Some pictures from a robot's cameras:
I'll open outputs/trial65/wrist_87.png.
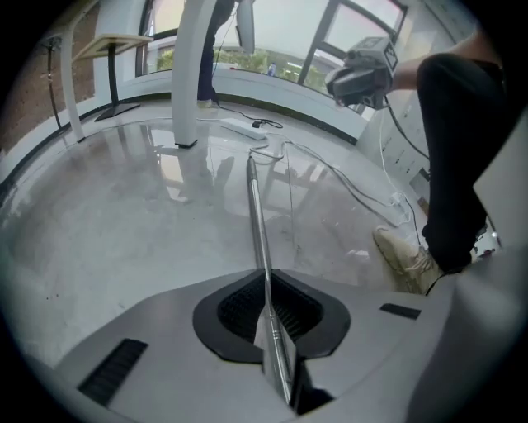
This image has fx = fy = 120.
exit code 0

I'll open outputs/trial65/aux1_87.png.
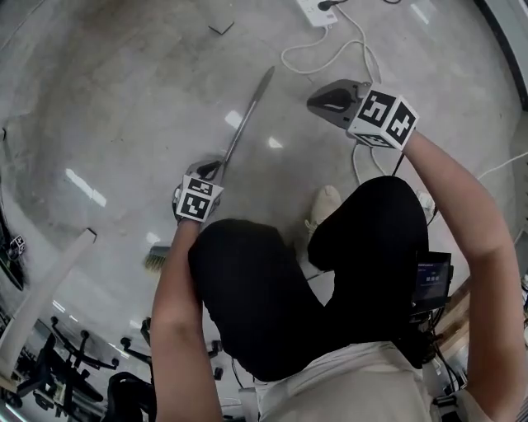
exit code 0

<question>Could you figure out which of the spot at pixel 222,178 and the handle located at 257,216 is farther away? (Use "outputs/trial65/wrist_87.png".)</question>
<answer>the spot at pixel 222,178</answer>
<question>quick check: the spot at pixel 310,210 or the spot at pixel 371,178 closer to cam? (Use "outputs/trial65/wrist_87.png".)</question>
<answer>the spot at pixel 310,210</answer>
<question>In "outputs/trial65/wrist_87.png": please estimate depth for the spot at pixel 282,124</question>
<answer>75.2 centimeters</answer>
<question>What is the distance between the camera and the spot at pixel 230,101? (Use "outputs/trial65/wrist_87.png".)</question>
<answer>106.8 centimeters</answer>
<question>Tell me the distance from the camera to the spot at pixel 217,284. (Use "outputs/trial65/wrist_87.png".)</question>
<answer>13.2 centimeters</answer>
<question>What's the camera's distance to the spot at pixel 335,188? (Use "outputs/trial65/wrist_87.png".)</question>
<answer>35.1 centimeters</answer>
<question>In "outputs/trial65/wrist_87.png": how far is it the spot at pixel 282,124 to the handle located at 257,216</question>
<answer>82.3 centimeters</answer>
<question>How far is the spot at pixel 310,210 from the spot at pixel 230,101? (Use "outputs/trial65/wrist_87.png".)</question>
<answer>153.0 centimeters</answer>
